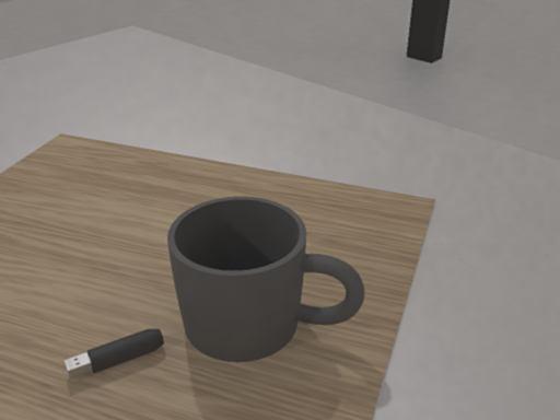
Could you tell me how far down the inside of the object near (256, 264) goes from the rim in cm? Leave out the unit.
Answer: 6
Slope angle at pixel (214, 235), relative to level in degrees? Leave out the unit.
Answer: 87
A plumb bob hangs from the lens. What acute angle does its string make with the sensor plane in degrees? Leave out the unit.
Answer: 32
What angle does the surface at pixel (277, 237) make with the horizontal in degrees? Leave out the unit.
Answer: 87
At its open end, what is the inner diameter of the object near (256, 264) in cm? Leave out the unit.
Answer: 7
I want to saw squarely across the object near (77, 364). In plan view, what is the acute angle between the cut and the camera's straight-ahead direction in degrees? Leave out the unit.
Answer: 29
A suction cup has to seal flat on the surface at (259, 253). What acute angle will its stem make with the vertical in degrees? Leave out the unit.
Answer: 86
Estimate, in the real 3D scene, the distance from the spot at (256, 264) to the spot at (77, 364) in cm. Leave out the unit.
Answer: 12
